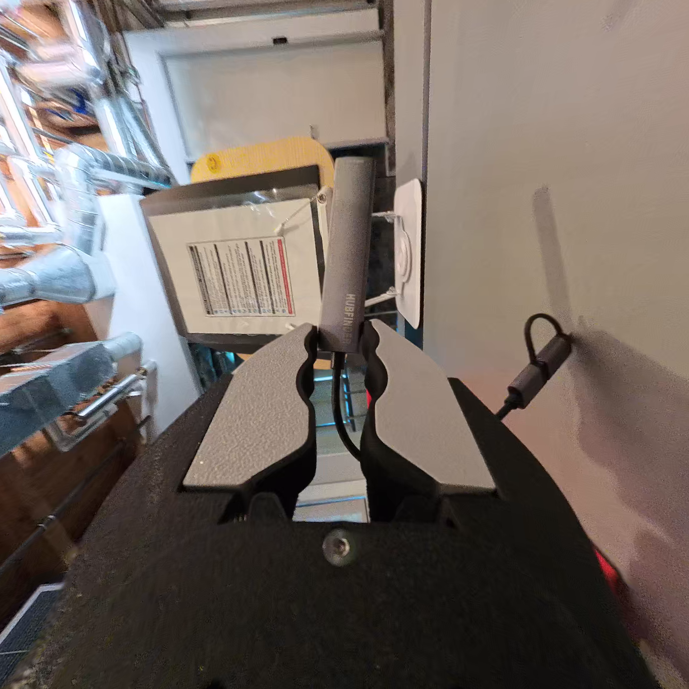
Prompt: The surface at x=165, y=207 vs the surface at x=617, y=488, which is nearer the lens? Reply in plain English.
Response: From the camera's viewpoint, the closer of the surface at x=165, y=207 and the surface at x=617, y=488 is the surface at x=617, y=488.

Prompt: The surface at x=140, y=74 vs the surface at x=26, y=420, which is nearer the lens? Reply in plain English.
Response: From the camera's viewpoint, the closer of the surface at x=140, y=74 and the surface at x=26, y=420 is the surface at x=26, y=420.

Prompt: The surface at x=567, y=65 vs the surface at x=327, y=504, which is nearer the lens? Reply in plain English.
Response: From the camera's viewpoint, the closer of the surface at x=567, y=65 and the surface at x=327, y=504 is the surface at x=567, y=65.

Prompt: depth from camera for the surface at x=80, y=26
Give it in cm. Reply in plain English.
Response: The picture puts the surface at x=80, y=26 at a depth of 214 cm.

